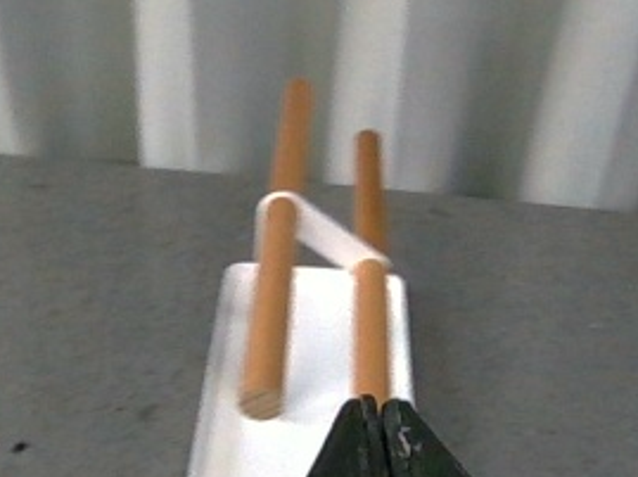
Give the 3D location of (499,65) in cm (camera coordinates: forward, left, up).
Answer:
(66.6, -12.5, 12.0)

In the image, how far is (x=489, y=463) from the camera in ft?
1.553

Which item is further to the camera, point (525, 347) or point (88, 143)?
point (88, 143)

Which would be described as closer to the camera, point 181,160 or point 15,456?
point 15,456

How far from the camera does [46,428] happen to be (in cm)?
46.9

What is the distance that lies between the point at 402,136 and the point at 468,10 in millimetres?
96

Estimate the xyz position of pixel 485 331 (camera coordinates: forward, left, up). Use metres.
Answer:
(0.563, -0.097, -0.054)

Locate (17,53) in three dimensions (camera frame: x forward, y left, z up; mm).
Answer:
(661, 214, 131)

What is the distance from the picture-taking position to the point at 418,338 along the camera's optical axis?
55.3cm

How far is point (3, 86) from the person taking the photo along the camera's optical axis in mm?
665

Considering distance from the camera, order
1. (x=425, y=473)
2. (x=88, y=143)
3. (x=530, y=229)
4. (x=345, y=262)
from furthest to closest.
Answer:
(x=88, y=143) > (x=530, y=229) > (x=345, y=262) > (x=425, y=473)

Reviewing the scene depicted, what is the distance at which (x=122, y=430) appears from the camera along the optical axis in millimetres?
471

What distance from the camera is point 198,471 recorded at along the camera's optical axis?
444 millimetres

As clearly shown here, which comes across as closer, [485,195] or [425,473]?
[425,473]

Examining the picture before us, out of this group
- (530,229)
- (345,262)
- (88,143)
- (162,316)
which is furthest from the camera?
(88,143)

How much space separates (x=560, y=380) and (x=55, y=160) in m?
0.394

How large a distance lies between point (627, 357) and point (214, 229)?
0.271 meters

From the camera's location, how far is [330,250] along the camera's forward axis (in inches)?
16.34

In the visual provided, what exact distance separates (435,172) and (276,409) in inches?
16.37

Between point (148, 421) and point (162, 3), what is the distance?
28.8cm

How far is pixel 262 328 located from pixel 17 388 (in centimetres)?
21.8

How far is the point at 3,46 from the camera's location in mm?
651

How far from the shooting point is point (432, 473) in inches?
3.35
